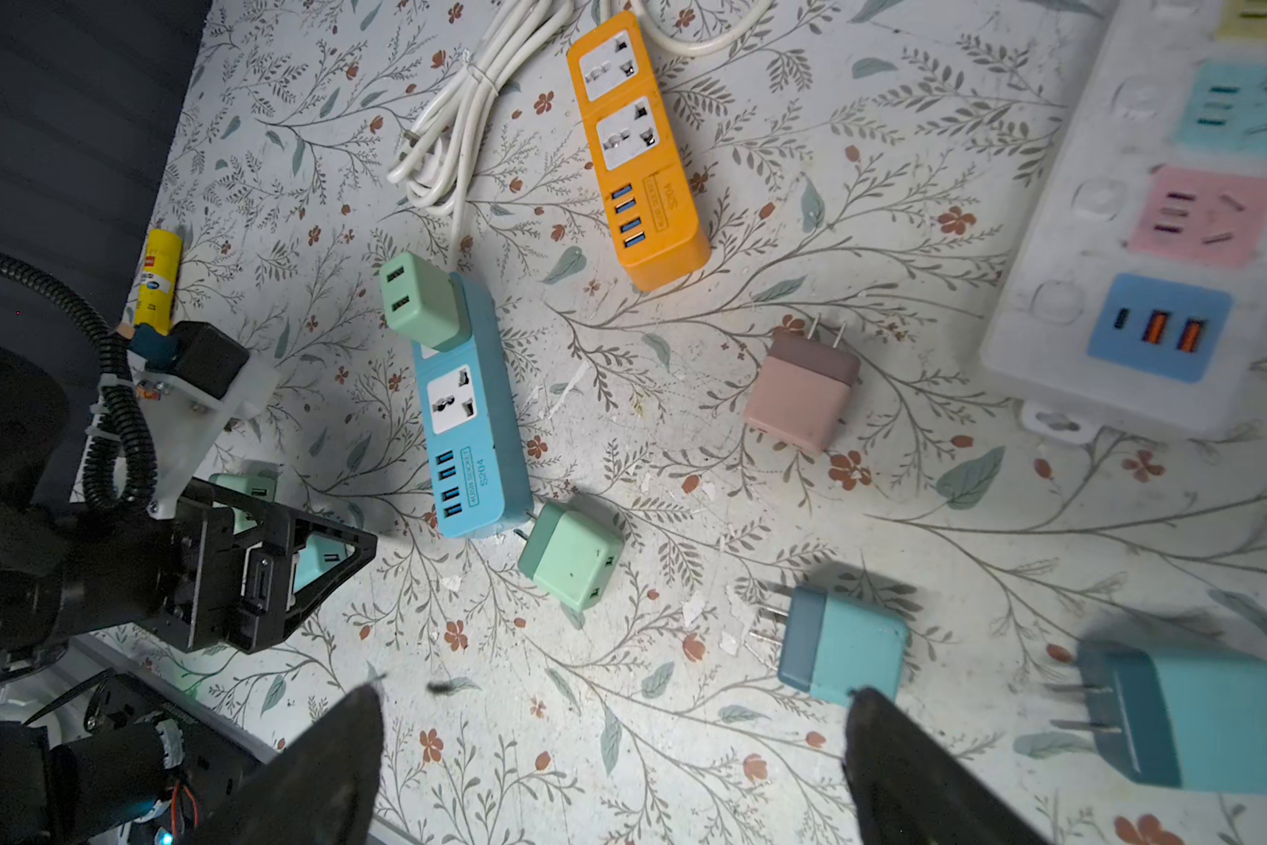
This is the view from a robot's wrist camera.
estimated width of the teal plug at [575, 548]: 0.05 metres
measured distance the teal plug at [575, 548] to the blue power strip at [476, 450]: 0.08 metres
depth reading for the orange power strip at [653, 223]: 0.28 metres
